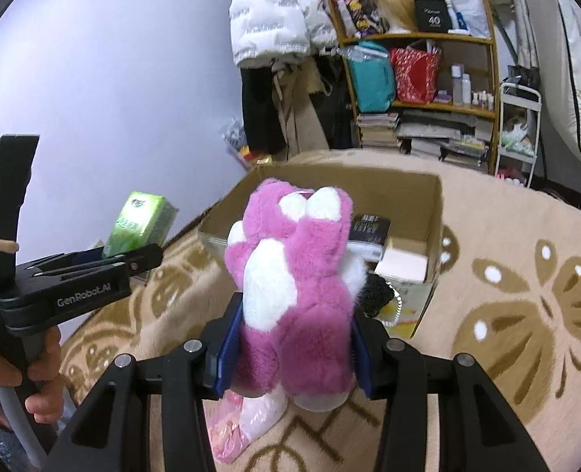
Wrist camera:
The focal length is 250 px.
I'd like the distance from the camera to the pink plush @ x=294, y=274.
3.8 inches.

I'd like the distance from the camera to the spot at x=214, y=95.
42.4 inches.

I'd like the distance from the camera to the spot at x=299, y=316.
3.6 inches.

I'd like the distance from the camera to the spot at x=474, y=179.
15.1 inches.

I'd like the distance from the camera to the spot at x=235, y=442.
6.5 inches.

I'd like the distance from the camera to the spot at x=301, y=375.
3.4 inches.

